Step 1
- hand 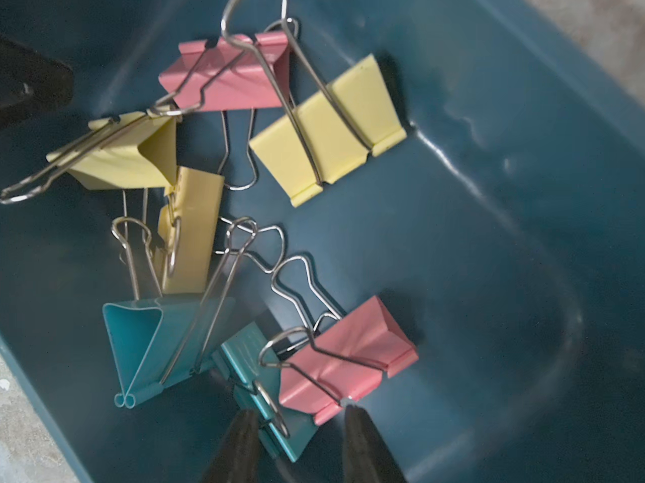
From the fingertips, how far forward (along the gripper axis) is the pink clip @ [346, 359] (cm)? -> 2.8cm
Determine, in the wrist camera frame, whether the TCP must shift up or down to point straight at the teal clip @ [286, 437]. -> Down
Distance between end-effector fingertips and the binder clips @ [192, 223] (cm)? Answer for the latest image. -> 8.6cm
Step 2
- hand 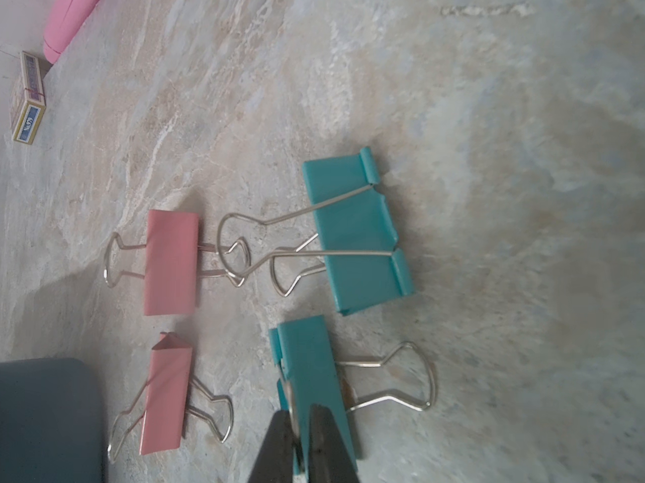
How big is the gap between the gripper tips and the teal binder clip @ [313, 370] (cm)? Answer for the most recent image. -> 2.5cm
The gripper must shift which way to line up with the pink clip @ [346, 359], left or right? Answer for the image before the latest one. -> Right
